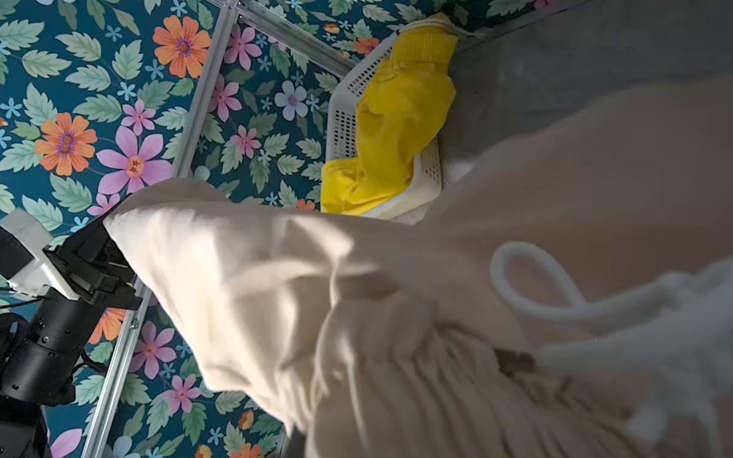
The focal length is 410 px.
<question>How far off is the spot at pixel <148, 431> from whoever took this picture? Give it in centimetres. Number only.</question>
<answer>79.2</answer>
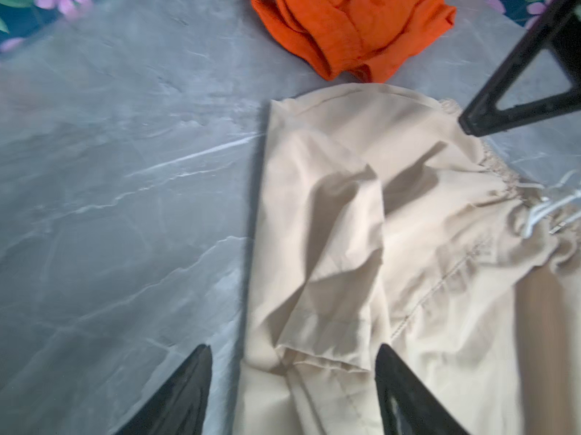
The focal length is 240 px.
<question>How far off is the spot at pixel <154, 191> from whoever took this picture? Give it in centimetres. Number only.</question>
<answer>23.5</answer>
